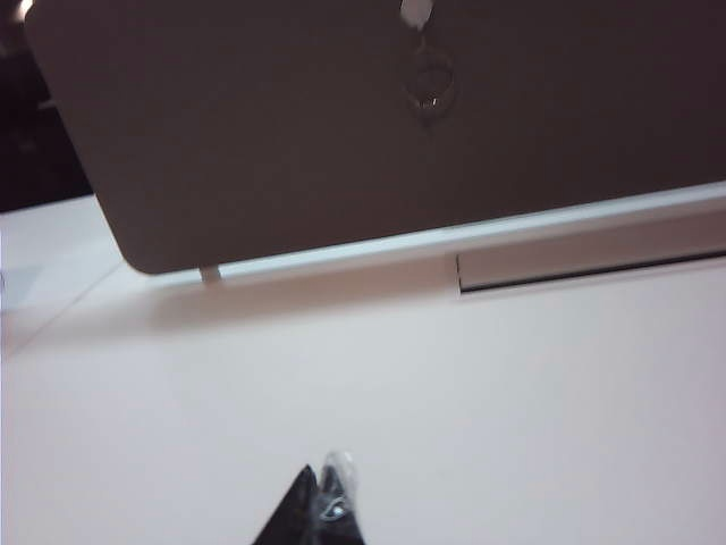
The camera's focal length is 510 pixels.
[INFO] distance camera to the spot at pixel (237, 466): 14.0 inches
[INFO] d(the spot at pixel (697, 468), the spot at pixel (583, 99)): 14.6 inches
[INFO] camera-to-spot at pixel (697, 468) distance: 11.0 inches
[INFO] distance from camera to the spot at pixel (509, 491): 11.5 inches
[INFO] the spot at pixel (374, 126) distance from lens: 21.8 inches
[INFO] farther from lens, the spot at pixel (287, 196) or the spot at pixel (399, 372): The spot at pixel (287, 196)
